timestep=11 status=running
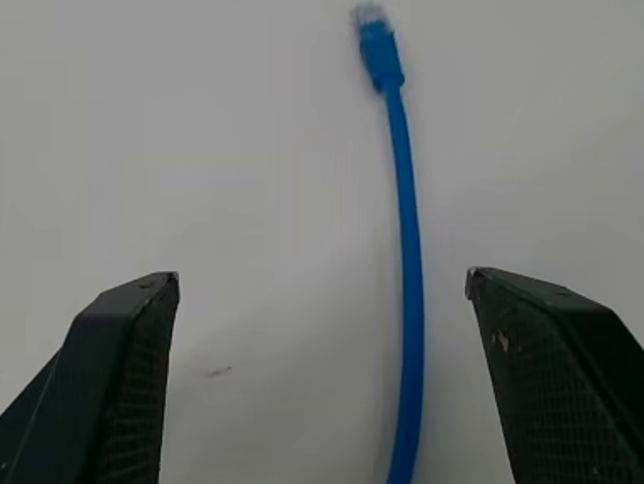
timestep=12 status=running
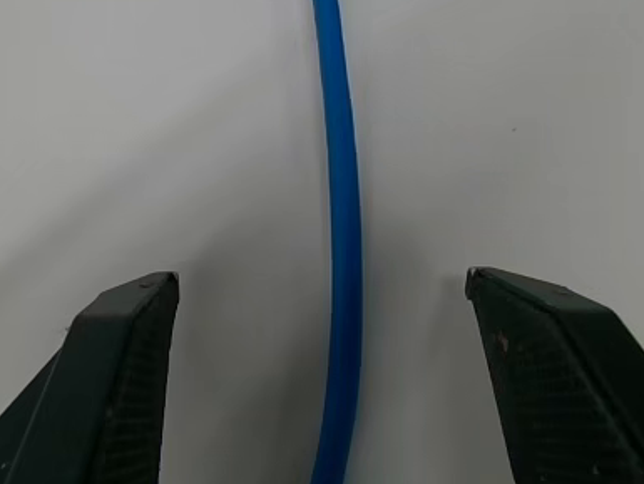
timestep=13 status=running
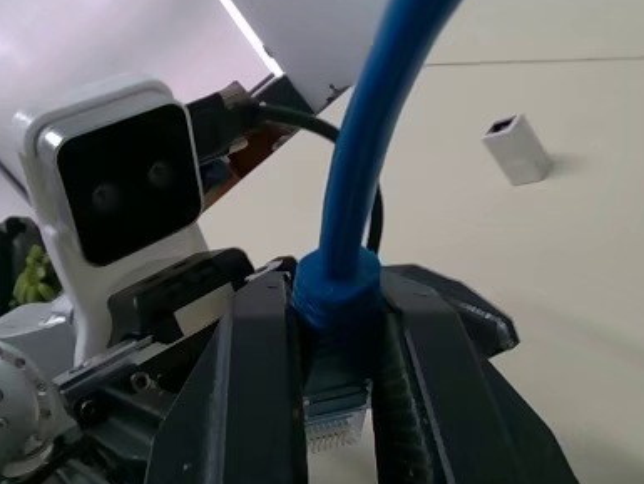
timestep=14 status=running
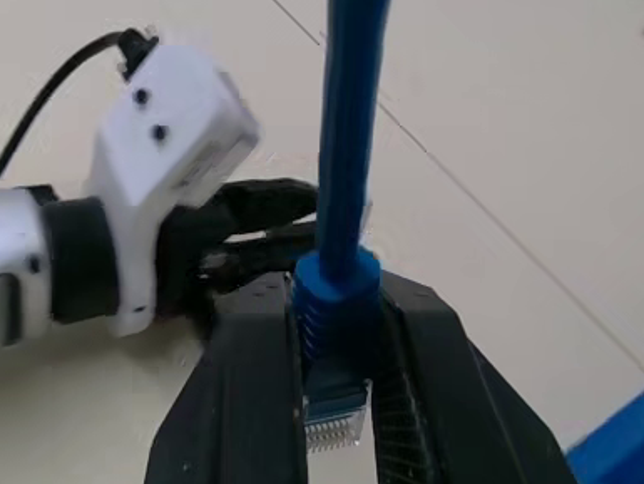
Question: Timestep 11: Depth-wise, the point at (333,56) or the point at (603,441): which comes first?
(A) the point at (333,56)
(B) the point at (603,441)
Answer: (B)

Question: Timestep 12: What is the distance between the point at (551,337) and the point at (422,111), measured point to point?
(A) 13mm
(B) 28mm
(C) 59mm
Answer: (C)

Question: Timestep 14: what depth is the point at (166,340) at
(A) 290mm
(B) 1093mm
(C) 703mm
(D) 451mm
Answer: (A)

